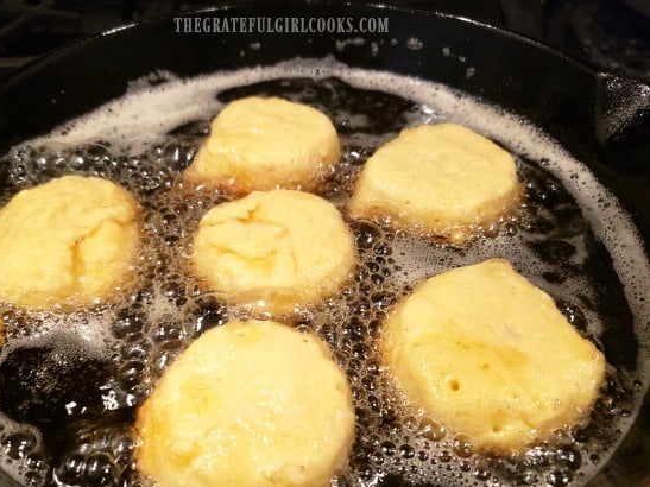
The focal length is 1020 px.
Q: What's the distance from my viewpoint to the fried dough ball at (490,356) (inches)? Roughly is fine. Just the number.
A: 12
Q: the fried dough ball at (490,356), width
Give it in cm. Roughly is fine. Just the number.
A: 7
